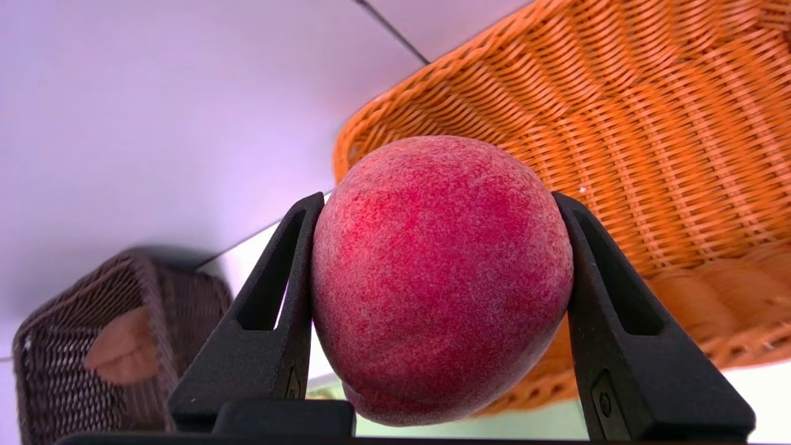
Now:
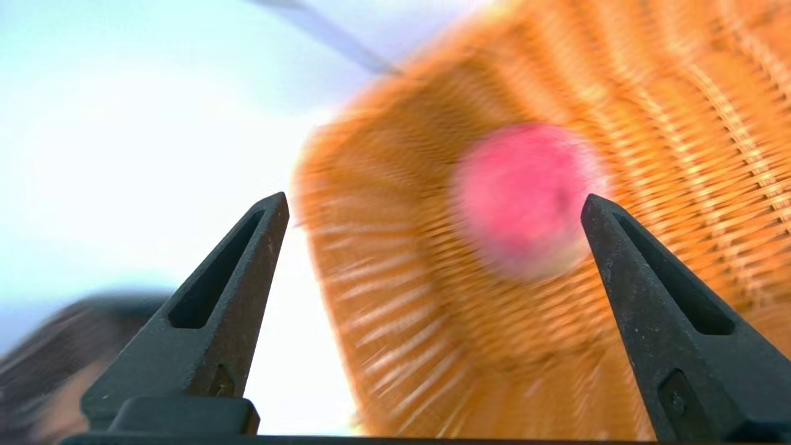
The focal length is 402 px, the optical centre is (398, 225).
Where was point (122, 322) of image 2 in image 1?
[168, 271]
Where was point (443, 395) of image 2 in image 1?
hidden
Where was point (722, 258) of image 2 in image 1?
[683, 228]
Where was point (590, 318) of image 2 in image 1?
hidden
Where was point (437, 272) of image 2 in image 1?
hidden
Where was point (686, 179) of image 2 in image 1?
[659, 165]
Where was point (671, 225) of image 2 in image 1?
[646, 201]
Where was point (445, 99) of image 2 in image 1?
[470, 89]
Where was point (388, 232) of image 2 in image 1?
hidden
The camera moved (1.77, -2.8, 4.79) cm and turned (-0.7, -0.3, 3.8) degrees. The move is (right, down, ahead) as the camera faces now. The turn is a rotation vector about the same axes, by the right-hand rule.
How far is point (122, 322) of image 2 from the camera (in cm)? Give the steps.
Match in image 1: (168, 271)
Lens distortion: small
Without the rotation = (168, 271) rotated by (0.7, 0.3, -3.8) degrees = (175, 281)
Parallax in x = 175 − 122 = 53 px
Pixels from centre = 175 − 398 = -223 px
Depth = (focal length × move right − pixels from centre × move ahead) ÷ parallax = (402 × 1.77 − (-223) × 4.79) ÷ 53 = (711.54 − (-1068.17)) ÷ 53 = 1779.71 ÷ 53 = 33.6 cm
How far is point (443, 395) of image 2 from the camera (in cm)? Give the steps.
Match in image 1: hidden, so can't triangulate
Estimated depth ≈ 21.8 cm
